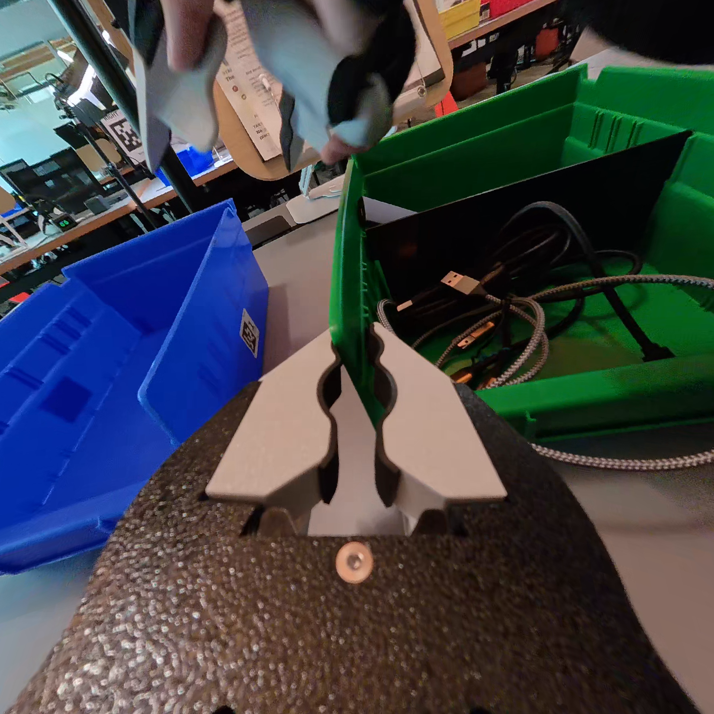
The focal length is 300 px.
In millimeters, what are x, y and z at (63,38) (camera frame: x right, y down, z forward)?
(-4363, -4734, 4452)

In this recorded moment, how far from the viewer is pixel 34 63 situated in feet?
14.182

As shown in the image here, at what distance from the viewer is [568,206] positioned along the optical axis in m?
0.194

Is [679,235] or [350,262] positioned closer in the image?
[350,262]

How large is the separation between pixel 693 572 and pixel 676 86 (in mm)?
251

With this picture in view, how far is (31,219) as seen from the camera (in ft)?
5.515

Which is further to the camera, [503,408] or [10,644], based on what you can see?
[10,644]

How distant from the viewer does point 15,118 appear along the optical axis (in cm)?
415.2

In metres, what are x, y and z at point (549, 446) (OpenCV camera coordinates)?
(0.100, 0.046, 0.156)

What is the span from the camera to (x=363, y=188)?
304 mm

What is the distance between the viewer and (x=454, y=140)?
11.37 inches

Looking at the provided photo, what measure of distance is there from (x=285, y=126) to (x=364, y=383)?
0.235 m

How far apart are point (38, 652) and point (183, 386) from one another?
174 millimetres

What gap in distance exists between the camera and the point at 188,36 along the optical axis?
0.480 ft

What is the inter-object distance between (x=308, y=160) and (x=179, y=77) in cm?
27.8

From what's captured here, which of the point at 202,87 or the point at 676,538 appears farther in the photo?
the point at 202,87

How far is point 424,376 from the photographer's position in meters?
0.099
